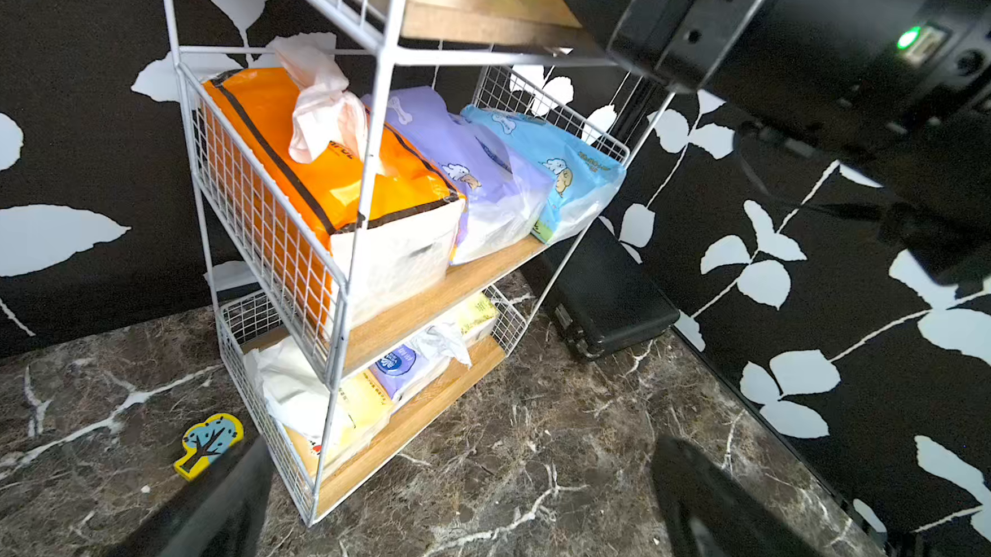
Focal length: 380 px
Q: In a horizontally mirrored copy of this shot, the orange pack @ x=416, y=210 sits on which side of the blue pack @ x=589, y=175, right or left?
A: Right.
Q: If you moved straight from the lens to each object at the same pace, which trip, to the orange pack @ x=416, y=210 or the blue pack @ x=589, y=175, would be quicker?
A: The orange pack.
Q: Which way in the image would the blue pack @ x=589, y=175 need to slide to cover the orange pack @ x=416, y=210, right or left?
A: Left.
